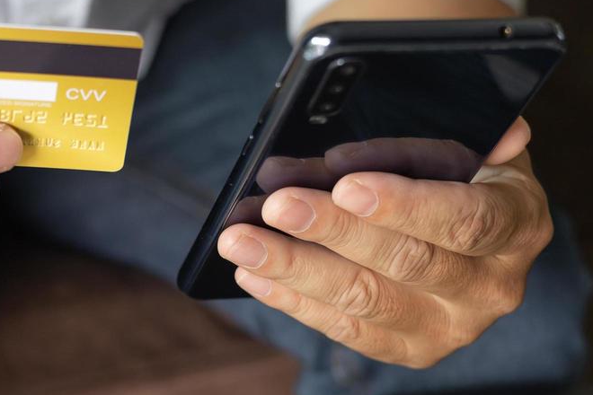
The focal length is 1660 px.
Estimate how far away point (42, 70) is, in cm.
45.5
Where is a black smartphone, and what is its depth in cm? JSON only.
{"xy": [377, 115], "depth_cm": 49.4}
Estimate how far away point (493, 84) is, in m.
0.497
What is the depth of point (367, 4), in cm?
67.4
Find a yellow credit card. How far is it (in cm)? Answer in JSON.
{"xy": [18, 81], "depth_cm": 45.9}
